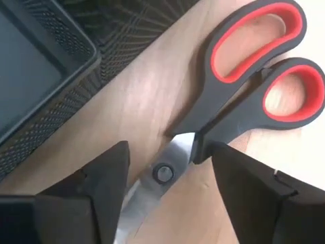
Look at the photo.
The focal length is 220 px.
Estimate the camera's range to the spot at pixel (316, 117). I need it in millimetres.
Approx. 104 mm
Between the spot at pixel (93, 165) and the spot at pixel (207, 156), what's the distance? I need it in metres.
Approx. 0.053 m
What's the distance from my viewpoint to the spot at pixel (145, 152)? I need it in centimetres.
Approx. 10.7 cm
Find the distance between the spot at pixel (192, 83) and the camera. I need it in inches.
Approx. 4.3 in
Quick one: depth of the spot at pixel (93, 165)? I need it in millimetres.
Approx. 76 mm
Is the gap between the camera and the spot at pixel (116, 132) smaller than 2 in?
No
